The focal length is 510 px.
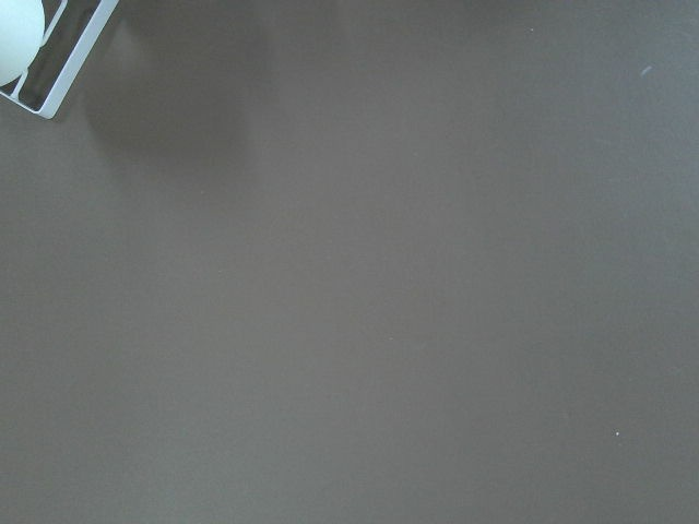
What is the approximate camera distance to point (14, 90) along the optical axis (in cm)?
36.1

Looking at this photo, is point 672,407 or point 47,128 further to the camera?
point 47,128

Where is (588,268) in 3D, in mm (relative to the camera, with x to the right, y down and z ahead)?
(164, 2, 349)

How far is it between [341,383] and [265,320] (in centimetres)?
7.0

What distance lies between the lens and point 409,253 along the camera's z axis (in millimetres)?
357

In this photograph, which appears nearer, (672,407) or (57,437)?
(672,407)

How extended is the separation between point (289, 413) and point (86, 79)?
287 mm

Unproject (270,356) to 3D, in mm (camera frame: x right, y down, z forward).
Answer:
(-57, 65, 364)

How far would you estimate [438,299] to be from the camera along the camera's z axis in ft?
1.167

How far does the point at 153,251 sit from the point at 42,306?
0.094 metres

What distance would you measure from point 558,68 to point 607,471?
0.917ft

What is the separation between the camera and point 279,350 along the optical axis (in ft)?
1.192

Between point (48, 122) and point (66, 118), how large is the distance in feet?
0.046

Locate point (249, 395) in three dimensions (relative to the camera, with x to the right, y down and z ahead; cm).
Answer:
(-7.2, 9.4, 36.5)

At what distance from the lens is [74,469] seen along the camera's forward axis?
373mm

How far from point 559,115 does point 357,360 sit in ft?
0.726

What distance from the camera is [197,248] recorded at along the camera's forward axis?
36.8cm

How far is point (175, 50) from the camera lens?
1.213ft

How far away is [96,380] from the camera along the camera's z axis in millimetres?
373

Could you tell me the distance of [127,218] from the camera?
372 mm
